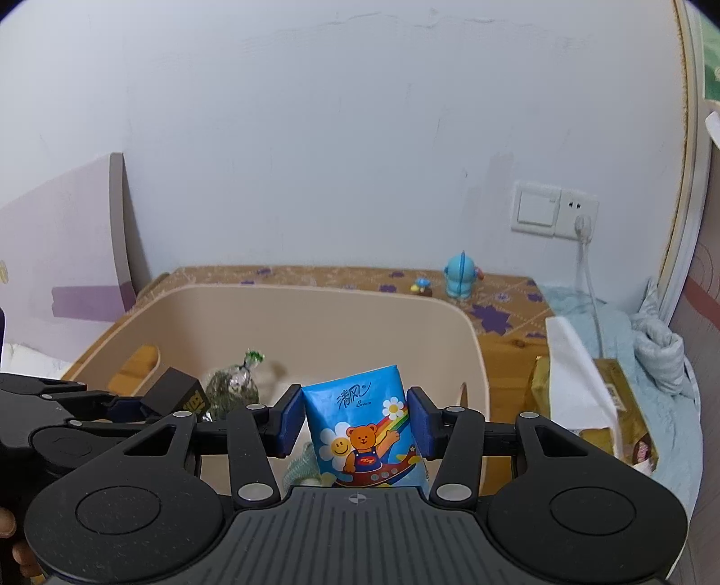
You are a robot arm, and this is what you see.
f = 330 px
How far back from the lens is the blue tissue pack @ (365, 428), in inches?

5.0 in.

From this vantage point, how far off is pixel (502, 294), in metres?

0.519 m.

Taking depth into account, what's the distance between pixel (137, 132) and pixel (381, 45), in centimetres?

51.4 cm.

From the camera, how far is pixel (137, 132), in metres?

0.517 m.

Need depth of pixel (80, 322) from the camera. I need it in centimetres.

67.2 cm.

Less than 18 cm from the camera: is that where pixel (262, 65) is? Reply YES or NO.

NO.

